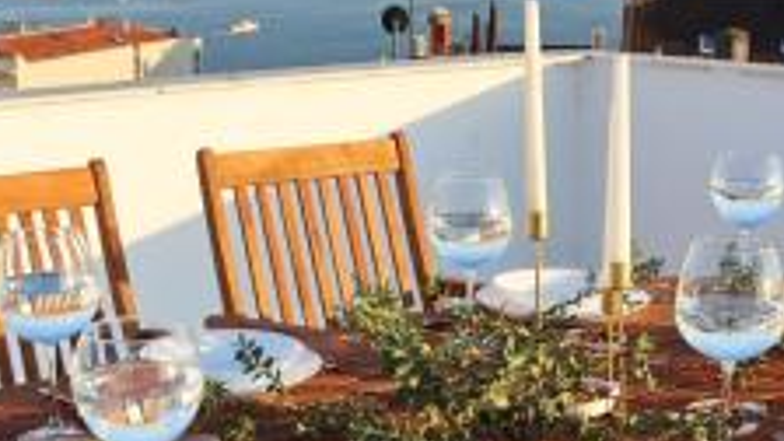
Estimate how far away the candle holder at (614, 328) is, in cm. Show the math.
Edges: (616, 261), (616, 393)
Actual span ≈ 15.6 cm
Span in pixels = 393 − 261 = 132 px
Focal length ≈ 1370 px
Depth = focal length × actual span / span in pixels = 1370 × 15.6 / 132 = 161.9 cm
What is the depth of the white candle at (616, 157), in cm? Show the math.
Edges: (618, 54), (616, 284)
Actual span ≈ 26.1 cm
Span in pixels = √((618 − 616)² + (284 − 54)²) = 230 px
Depth = focal length × actual span / span in pixels = 1370 × 26.1 / 230 = 155.5 cm
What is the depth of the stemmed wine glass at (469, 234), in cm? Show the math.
Edges: (467, 171), (467, 297)
Actual span ≈ 17.2 cm
Span in pixels = 297 − 171 = 126 px
Depth = focal length × actual span / span in pixels = 1370 × 17.2 / 126 = 187.0 cm
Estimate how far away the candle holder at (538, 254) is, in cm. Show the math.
Edges: (536, 206), (540, 314)
Actual span ≈ 13.1 cm
Span in pixels = √((540 − 536)² + (314 − 206)²) = 108 px
Depth = focal length × actual span / span in pixels = 1370 × 13.1 / 108 = 166.2 cm
